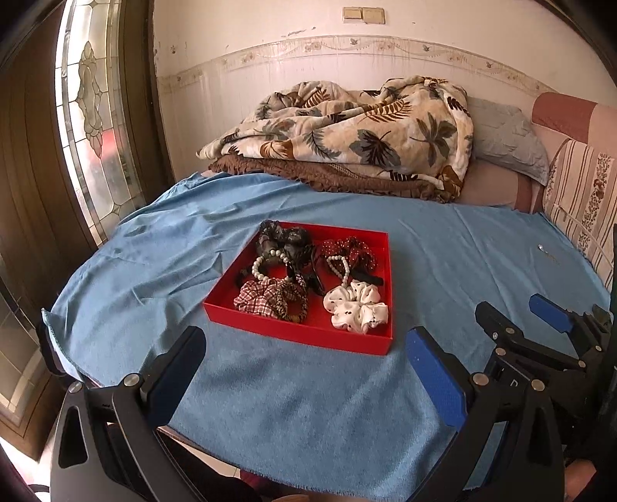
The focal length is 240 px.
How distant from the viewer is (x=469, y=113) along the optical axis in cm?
53.4

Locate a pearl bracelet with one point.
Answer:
(266, 267)

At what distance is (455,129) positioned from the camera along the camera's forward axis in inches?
20.24

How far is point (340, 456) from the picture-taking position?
0.551 feet

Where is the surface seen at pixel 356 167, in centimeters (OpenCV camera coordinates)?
(14.4, -26.3, 63.9)

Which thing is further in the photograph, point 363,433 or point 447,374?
point 363,433

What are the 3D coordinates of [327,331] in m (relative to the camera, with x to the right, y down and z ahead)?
(0.023, 0.079, 0.251)

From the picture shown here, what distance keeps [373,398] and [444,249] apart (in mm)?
345

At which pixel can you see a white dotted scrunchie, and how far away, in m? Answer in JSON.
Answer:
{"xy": [357, 307], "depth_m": 0.274}

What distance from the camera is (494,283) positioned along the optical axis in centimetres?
33.8

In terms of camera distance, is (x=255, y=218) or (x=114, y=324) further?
(x=255, y=218)

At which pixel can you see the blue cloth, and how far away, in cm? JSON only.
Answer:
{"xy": [309, 406], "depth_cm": 21.2}

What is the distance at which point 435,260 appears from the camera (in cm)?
40.3

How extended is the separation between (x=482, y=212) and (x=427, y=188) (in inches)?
7.61

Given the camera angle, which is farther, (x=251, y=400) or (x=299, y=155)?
(x=299, y=155)

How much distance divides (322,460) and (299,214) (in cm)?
49.5

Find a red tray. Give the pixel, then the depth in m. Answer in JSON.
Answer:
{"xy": [293, 336], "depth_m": 0.271}

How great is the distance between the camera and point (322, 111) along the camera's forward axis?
2.274 ft

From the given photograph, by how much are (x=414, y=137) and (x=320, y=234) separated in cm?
41.0

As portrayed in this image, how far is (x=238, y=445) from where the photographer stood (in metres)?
0.177

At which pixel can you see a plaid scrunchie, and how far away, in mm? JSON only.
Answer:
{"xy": [257, 297], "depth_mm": 293}

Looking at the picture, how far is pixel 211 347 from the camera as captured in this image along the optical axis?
0.872 feet
